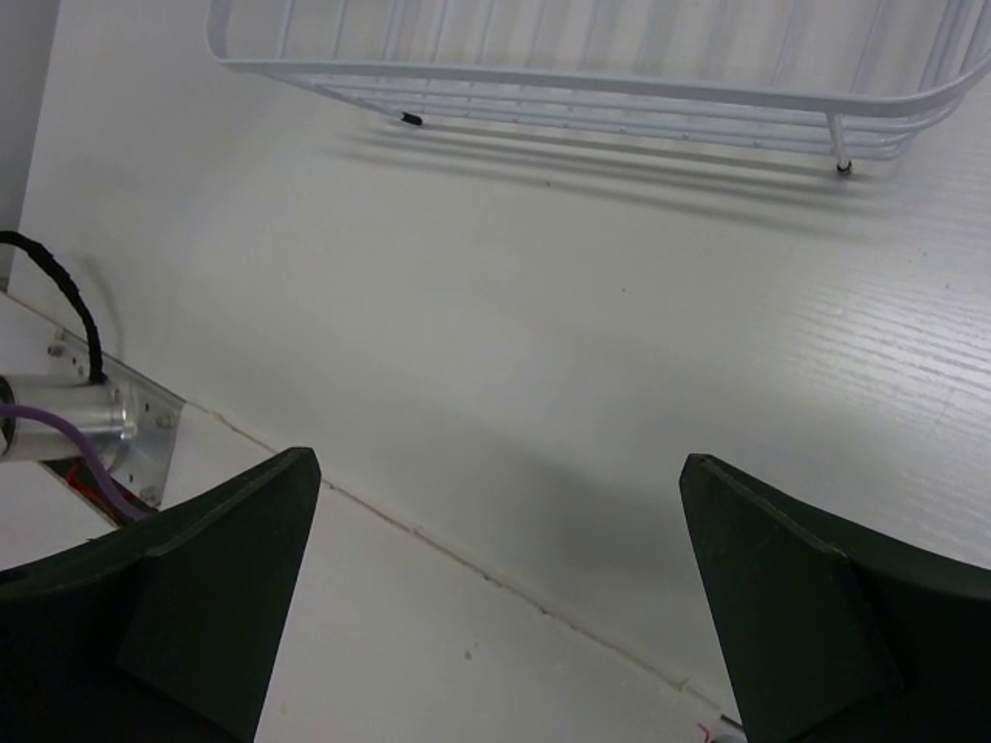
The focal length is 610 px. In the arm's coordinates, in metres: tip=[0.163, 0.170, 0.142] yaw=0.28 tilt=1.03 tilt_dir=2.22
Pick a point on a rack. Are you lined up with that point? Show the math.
Rack: at (841, 78)
Spot straight below the gripper: (668, 447)
Offset right in the image ≈ 0.078 m
Offset up in the image ≈ 0.151 m
Image right, in the arm's axes = (cos(yaw), sin(yaw)) = (cos(0.28), sin(0.28)) = (0.961, 0.276)
Image up, in the arm's axes = (-sin(yaw), cos(yaw)) = (-0.276, 0.961)
Move = offset right · image right + offset up · image up = 0.078 · (0.961, 0.276) + 0.151 · (-0.276, 0.961) = (0.033, 0.167) m
Goal = tip + move = (0.163, 0.170) + (0.033, 0.167) = (0.196, 0.337) m
Length of the move = √(0.033² + 0.167²) = 0.170 m
Lined up (within 0.02 m)? 0.170 ≥ 0.02, so no
